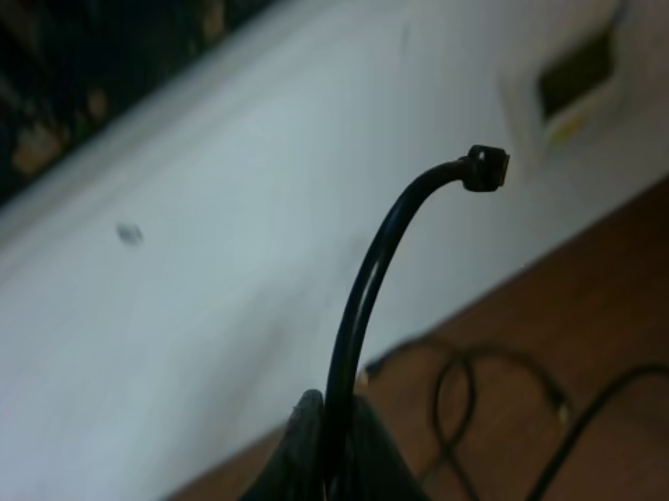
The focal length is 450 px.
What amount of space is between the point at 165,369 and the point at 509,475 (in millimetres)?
365

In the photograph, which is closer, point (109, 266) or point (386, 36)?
point (386, 36)

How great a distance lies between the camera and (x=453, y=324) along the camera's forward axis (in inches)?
22.11

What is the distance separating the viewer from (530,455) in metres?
0.43

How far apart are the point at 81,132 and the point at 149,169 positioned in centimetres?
5.7

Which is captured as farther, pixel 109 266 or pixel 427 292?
pixel 427 292

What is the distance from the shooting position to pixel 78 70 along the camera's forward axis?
1.098ft

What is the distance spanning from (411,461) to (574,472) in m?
0.16

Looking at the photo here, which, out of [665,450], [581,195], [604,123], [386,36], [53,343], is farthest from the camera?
[581,195]

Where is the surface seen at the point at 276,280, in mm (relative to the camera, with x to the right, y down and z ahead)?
(-59, 31, 464)

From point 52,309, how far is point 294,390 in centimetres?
28.9

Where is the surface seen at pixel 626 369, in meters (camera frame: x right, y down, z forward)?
(0.287, 0.117, 0.437)

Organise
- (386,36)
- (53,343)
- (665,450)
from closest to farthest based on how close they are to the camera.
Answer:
(386,36)
(665,450)
(53,343)

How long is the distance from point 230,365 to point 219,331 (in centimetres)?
5.5

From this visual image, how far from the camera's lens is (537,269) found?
0.55 metres

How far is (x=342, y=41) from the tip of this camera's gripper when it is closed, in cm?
32.3

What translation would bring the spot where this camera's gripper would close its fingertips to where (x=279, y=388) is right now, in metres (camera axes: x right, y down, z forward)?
(-0.069, 0.137, 0.466)

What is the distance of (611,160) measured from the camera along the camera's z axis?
508 mm

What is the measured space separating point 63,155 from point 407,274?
1.152 ft

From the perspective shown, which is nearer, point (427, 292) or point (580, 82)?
point (580, 82)

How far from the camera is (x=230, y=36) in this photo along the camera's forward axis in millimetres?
342

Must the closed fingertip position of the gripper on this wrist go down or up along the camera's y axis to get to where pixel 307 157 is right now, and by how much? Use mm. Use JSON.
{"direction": "up", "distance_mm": 116}

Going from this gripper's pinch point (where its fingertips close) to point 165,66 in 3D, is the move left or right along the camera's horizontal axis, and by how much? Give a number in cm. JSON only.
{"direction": "left", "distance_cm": 12.9}

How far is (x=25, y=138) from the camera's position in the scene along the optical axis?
348mm

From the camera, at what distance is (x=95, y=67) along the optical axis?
0.34 meters

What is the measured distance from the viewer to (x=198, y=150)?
366mm

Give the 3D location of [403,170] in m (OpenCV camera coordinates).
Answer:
(0.067, -0.077, 0.434)
